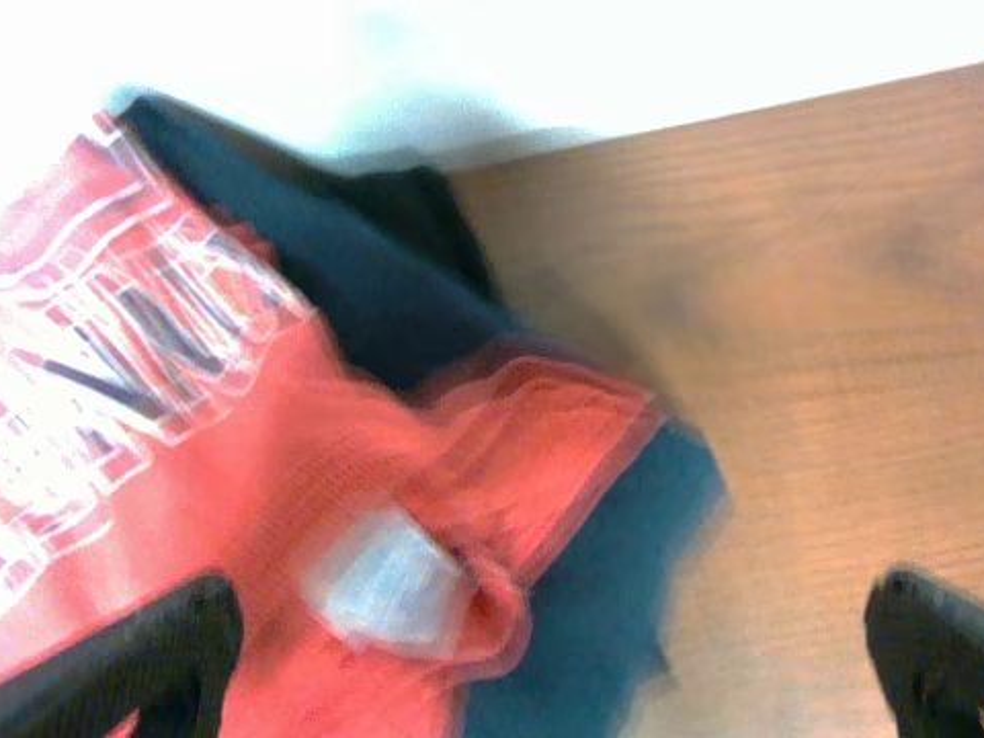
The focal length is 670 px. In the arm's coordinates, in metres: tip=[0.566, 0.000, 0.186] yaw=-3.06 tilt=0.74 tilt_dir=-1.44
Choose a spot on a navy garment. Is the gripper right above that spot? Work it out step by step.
Navy garment: pixel (413, 320)
Spot straight below the gripper: (568, 583)
Offset right in the image ≈ -0.052 m
Offset up in the image ≈ 0.081 m
Image right, in the arm's axes = (cos(yaw), sin(yaw)) = (cos(-3.06), sin(-3.06)) = (-0.997, -0.082)
Image up, in the arm's axes = (-sin(yaw), cos(yaw)) = (0.082, -0.997)
Move = offset right × image right + offset up × image up = -0.052 × (-0.997, -0.082) + 0.081 × (0.082, -0.997) = (0.058, -0.076) m
Target = tip + move = (0.566, 0.000) + (0.058, -0.076) = (0.624, -0.076) m
Length of the move = √(0.058² + (-0.076)²) = 0.096 m
Lined up (within 0.02 m)? 0.096 ≥ 0.02, so no
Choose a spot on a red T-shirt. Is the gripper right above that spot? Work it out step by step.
Red T-shirt: pixel (148, 439)
Spot straight below the gripper: (568, 583)
Offset right in the image ≈ -0.114 m
Offset up in the image ≈ 0.036 m
Image right, in the arm's axes = (cos(yaw), sin(yaw)) = (cos(-3.06), sin(-3.06)) = (-0.997, -0.082)
Image up, in the arm's axes = (-sin(yaw), cos(yaw)) = (0.082, -0.997)
Move = offset right × image right + offset up × image up = -0.114 × (-0.997, -0.082) + 0.036 × (0.082, -0.997) = (0.117, -0.027) m
Target = tip + move = (0.566, 0.000) + (0.117, -0.027) = (0.683, -0.027) m
Length of the move = √(0.117² + (-0.027)²) = 0.120 m
Lined up (within 0.02 m)? 0.120 ≥ 0.02, so no
